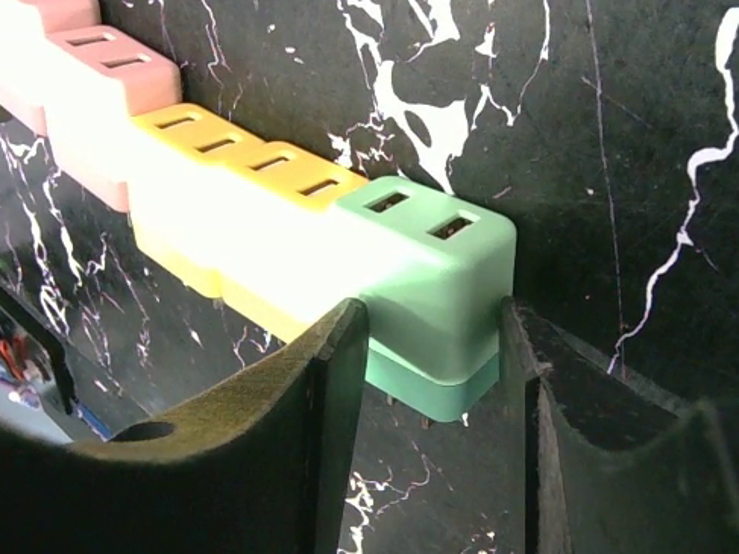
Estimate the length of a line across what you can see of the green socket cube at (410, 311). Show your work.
Real span ~ 5.0 cm
Edges: (397, 398), (430, 188)
Apparent span = sqrt((430 - 397)**2 + (398 - 188)**2) = 213 px
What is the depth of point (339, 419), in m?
0.119
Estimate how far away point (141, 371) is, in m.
0.330
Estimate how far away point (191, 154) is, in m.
0.173
